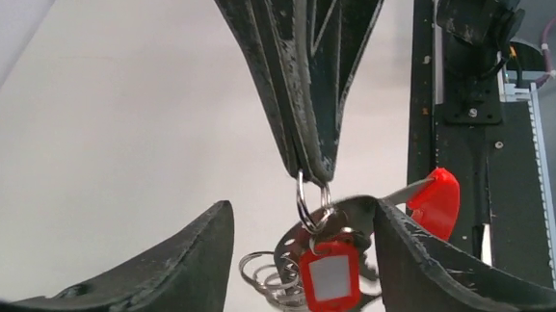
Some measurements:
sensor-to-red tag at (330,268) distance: 14.1 centimetres.
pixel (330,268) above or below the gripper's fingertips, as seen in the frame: Below.
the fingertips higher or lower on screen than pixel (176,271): Higher.
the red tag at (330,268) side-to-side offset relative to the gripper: 0.9 centimetres to the right.
